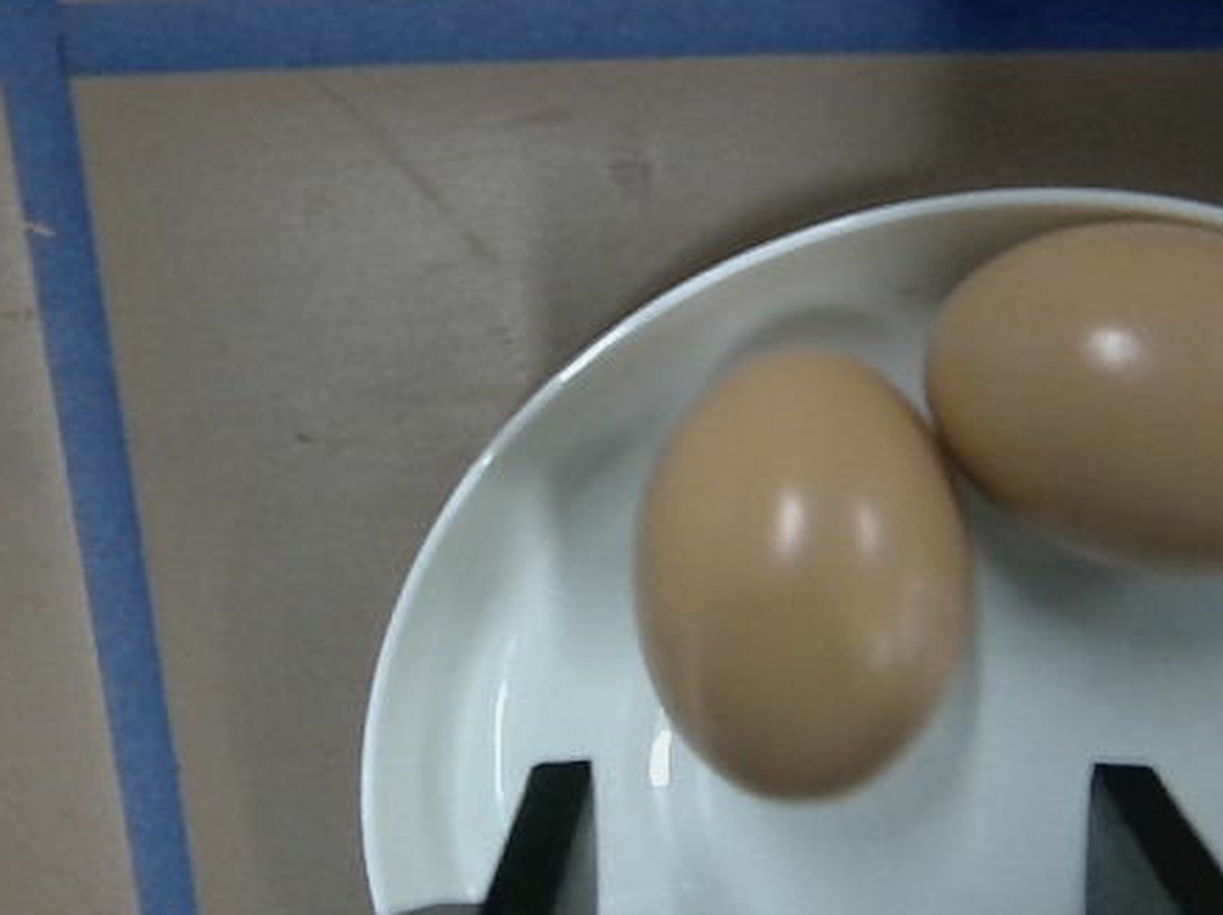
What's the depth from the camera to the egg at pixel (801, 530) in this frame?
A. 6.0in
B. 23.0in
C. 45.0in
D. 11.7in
A. 6.0in
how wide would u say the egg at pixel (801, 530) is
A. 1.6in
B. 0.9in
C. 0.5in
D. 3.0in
A. 1.6in
